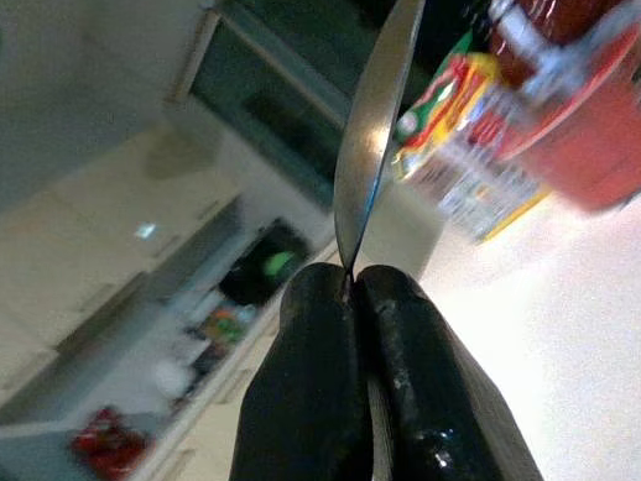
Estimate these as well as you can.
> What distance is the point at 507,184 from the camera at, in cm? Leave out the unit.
50.0
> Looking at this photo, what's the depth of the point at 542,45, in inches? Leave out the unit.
16.6
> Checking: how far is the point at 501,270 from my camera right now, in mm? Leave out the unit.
470
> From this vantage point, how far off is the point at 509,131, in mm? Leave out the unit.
477
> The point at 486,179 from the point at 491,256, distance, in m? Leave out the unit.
0.079
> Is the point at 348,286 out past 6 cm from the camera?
yes
